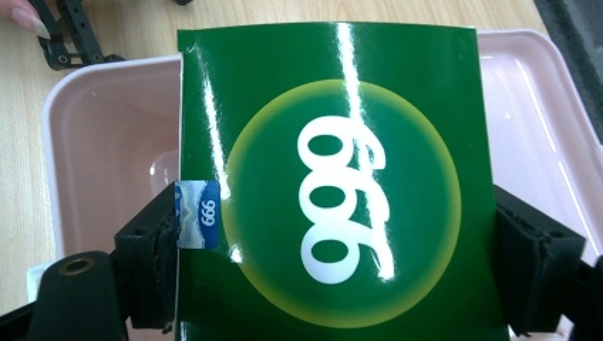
From the camera, how far is the green carton at x=334, y=185? Tell me briefly.
Answer:
7.4 centimeters from the camera.
Depth ordering question: pixel x=379, y=233 in front of pixel x=124, y=120 relative to the camera? True or false?
Answer:
true
What depth does the camera see pixel x=208, y=118 at? Tell me briefly.
Answer:
I'd say 7.5 centimeters.
